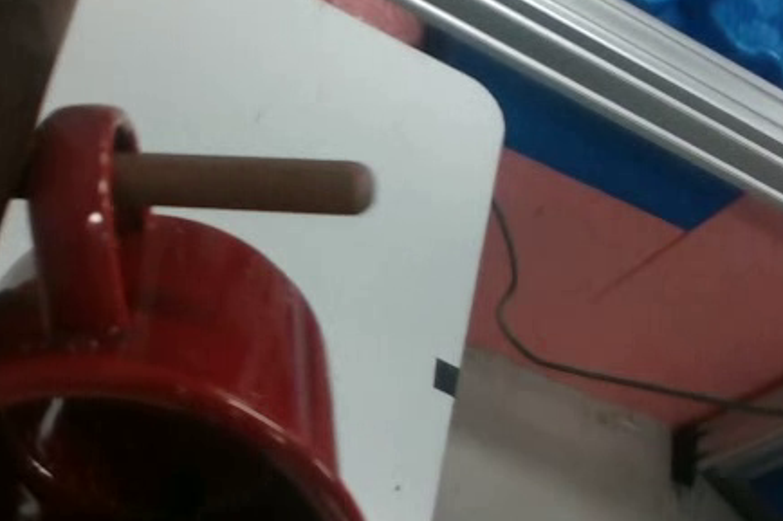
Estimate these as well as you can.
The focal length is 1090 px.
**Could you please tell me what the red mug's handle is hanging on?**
The brown peg

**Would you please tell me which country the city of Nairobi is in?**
Nairobi is in Kenya.

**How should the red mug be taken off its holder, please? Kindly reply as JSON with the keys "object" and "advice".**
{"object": "red mug", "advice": "Hold the mug securely, slide its handle along the peg towards the free end until it is clear, and avoid knocking it against anything."}

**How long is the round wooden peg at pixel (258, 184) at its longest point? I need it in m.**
I'd say 0.046 m.

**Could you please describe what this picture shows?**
A shiny red mug hangs by its handle from a brown peg above a white surface with a rounded corner, with a reddish and blue floor area, a dark cable and a silver metal rail beyond it.

